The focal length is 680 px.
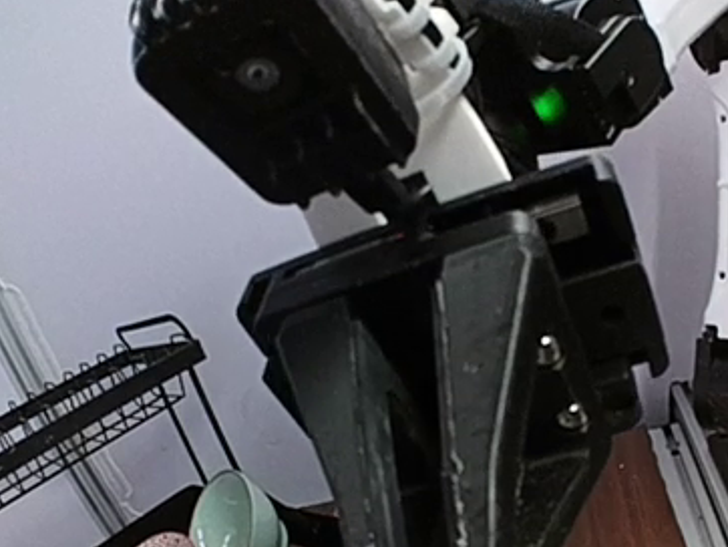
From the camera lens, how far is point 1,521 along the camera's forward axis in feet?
2.247

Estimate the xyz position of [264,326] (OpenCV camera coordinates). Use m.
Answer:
(-0.024, 0.012, 0.159)

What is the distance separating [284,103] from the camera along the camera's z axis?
0.116 metres

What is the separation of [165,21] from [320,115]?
0.032 meters

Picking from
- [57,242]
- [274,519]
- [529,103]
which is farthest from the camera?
[57,242]

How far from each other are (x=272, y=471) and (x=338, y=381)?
684 mm

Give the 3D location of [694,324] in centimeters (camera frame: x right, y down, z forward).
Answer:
(32.4, 4.6, 60.9)

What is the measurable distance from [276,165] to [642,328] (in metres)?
0.093

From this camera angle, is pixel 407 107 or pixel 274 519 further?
pixel 274 519

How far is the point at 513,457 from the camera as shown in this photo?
113mm

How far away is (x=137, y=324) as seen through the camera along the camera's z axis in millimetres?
702

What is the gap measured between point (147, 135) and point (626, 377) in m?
0.631

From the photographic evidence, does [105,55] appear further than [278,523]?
Yes

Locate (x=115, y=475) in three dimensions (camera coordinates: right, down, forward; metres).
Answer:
(-0.335, 0.256, 0.830)

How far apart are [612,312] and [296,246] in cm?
54.8

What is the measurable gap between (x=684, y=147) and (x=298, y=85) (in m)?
0.550

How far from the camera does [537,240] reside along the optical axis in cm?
13.5

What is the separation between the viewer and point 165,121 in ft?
2.221

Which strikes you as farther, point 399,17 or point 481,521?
point 399,17

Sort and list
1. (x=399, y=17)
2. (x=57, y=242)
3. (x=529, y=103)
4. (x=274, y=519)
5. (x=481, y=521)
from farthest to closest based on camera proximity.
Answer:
1. (x=57, y=242)
2. (x=274, y=519)
3. (x=529, y=103)
4. (x=399, y=17)
5. (x=481, y=521)

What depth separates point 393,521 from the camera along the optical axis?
114 millimetres

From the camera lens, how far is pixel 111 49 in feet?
2.184

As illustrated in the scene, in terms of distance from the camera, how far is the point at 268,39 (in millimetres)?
104
